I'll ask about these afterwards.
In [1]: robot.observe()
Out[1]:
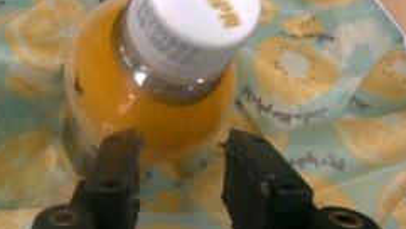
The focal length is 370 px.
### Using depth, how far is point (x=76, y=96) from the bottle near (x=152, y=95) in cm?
2.8

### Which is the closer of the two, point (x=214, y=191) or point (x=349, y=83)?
point (x=214, y=191)

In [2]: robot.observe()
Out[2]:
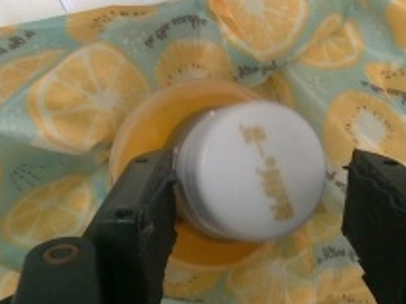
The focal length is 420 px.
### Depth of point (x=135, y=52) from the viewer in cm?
17.4

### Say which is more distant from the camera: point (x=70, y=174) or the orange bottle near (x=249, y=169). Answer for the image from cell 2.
point (x=70, y=174)

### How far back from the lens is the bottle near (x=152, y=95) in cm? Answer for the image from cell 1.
10.8

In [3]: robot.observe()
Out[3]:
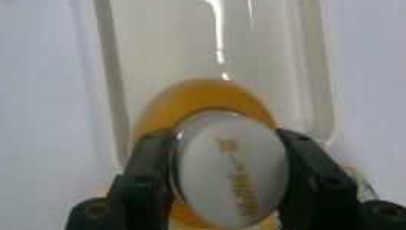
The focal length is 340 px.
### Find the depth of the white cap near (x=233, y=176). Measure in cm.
8.9

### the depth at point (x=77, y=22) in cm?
29.7

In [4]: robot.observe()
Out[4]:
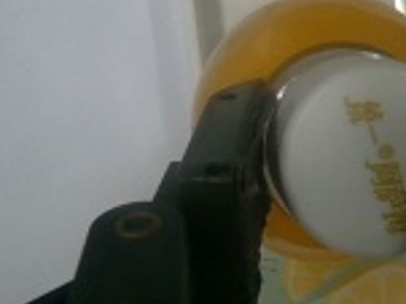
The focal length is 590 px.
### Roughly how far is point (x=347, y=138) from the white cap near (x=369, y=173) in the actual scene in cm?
0.6

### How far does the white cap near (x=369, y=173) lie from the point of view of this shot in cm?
8.7

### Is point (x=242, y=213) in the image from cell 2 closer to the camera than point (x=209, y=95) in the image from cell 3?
yes

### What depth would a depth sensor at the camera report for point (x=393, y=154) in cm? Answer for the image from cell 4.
8.6

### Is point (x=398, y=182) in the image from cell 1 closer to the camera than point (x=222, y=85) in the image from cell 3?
no

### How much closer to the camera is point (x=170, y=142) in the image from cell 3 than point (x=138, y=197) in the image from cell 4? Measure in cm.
19.1

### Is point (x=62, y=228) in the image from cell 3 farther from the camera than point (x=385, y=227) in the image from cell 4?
yes

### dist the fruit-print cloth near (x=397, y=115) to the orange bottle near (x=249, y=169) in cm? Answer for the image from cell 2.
14.6

